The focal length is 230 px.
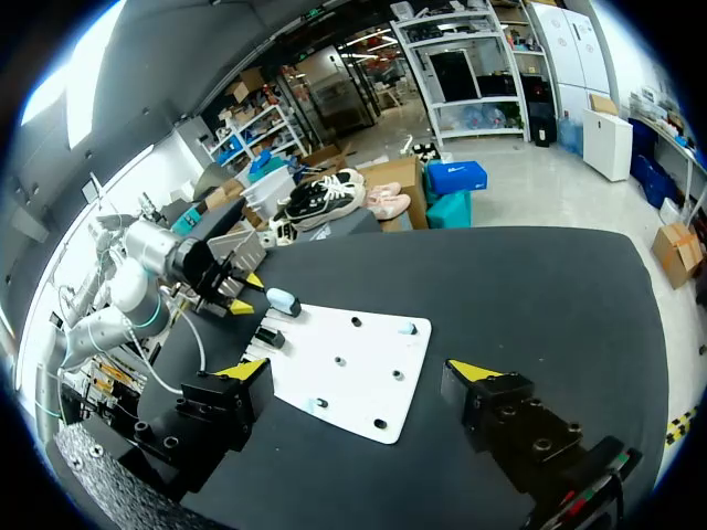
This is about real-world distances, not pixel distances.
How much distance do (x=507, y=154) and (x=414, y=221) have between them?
5.888 feet

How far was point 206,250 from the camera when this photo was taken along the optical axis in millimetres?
331

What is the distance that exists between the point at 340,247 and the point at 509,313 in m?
0.337

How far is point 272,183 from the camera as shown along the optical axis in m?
1.702

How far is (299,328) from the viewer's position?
359mm

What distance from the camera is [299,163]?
288.6 centimetres

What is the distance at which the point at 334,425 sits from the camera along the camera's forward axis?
9.44 inches

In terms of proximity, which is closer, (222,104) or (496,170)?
(496,170)

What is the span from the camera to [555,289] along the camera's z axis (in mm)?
227

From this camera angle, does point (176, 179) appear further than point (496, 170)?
Yes

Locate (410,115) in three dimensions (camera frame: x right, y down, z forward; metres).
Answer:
(1.102, -3.436, 3.991)

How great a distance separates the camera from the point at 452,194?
46.31 inches

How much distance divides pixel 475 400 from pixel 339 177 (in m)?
0.894

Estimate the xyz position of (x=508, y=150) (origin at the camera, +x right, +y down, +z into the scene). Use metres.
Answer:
(1.652, -1.394, 1.892)

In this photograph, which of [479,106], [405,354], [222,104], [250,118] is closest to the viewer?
[405,354]

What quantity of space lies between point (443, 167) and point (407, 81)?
502.6 cm

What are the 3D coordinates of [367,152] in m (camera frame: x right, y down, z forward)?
(0.134, -1.867, 3.144)

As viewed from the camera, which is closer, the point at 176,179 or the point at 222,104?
the point at 222,104

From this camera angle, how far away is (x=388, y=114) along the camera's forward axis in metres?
4.763

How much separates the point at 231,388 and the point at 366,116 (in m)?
5.291

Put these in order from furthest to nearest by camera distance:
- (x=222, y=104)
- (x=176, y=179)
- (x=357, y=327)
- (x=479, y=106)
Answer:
(x=176, y=179) → (x=222, y=104) → (x=479, y=106) → (x=357, y=327)

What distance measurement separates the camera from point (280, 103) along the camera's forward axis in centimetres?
257.6

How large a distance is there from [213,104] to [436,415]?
555.9 centimetres
